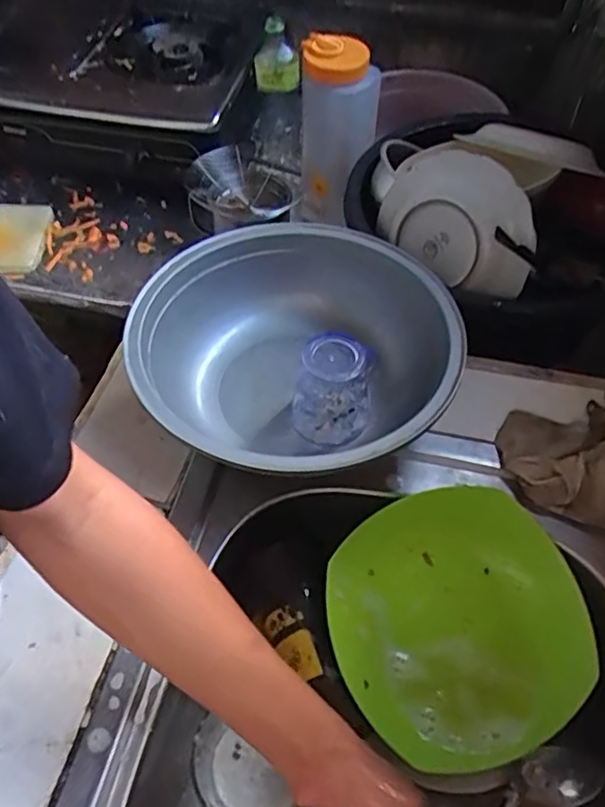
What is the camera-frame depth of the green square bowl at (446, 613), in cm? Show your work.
Edges: (460, 486), (460, 774)
True size parallel to the image plane ≈ 24.9 cm
Apparent size = 774 - 486 = 288 px
Focal length ≈ 620 px
Depth = focal length × true size / apparent size = 620 × 24.9 / 288 = 53.6 cm
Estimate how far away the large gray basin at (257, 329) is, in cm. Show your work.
Edges: (120, 344), (466, 344)
True size parallel to the image plane ≈ 34.3 cm
Apparent size = 466 - 120 = 346 px
Depth = focal length × true size / apparent size = 620 × 34.3 / 346 = 61.5 cm
